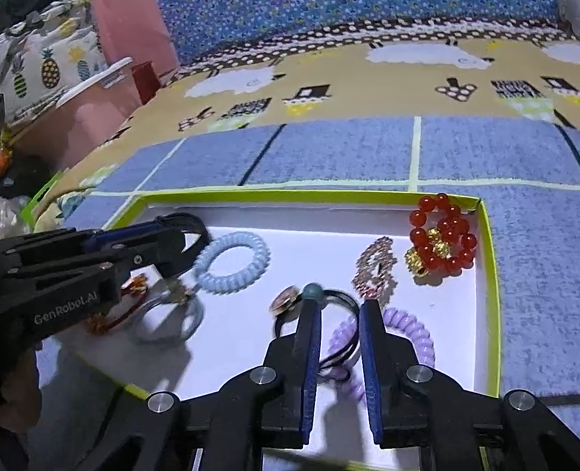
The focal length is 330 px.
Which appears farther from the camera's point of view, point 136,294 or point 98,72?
point 98,72

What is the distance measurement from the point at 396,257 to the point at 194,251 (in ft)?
0.47

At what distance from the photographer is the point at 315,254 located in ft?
0.72

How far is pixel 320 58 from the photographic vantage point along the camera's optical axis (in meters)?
0.88

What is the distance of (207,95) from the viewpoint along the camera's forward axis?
2.800 ft

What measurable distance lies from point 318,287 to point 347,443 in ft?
0.28

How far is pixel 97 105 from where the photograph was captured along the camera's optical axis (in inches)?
36.49

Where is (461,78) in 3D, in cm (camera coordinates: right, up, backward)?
(34.3, 32.6, -56.5)

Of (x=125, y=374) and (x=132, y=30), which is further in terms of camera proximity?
(x=132, y=30)

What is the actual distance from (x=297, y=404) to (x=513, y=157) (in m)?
0.27

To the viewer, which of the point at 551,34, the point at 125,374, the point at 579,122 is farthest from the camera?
the point at 551,34

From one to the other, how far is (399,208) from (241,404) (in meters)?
0.16

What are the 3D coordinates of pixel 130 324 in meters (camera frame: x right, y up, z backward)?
(-0.116, -0.063, -0.215)

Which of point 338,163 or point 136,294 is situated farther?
point 338,163

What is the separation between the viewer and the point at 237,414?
0.216 ft

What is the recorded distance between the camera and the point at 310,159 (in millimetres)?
309

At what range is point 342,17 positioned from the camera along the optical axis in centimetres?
109.7

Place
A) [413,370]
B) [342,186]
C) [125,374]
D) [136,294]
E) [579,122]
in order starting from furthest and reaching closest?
[579,122]
[342,186]
[136,294]
[125,374]
[413,370]

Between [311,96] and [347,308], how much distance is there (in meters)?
0.56

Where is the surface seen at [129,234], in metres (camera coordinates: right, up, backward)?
(-0.102, 0.000, -0.194)

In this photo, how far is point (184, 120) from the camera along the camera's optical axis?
2.380 feet

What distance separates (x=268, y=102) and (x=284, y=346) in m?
0.66

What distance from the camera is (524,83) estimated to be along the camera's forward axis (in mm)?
491
